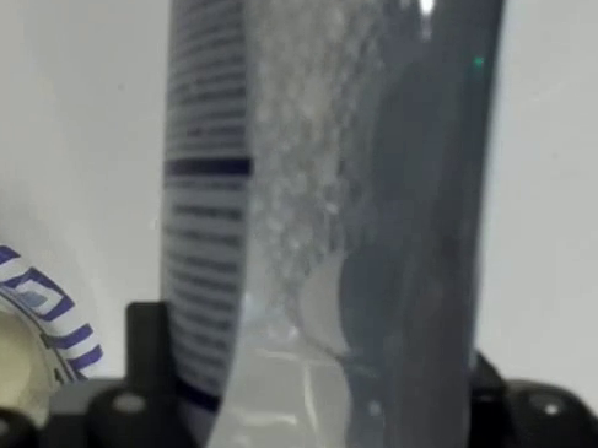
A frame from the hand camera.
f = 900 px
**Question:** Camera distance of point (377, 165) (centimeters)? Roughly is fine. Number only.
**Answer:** 14

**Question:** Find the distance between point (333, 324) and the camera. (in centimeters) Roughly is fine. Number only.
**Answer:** 14

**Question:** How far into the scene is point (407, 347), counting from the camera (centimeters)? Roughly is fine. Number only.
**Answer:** 14

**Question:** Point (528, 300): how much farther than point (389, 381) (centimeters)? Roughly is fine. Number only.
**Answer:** 25

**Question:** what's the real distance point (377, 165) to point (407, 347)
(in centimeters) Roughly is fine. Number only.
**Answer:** 3

